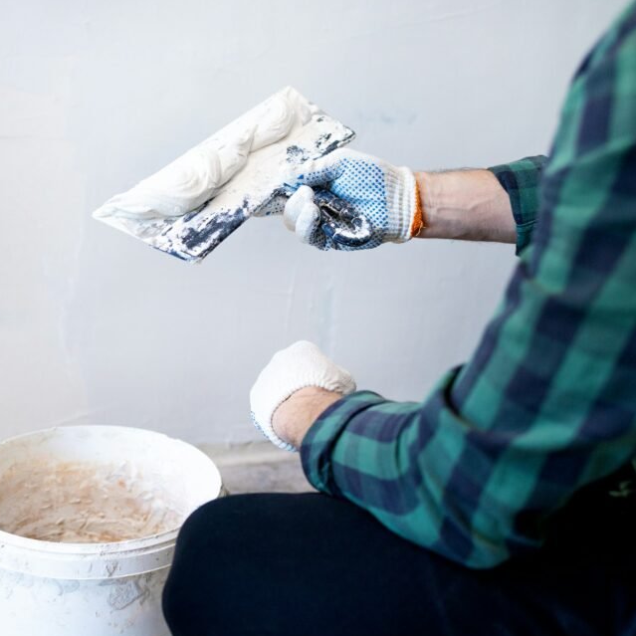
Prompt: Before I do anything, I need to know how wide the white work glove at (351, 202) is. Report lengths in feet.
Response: About 0.3 ft across.

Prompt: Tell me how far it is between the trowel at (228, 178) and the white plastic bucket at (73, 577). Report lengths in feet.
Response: It comes to 1.5 ft.

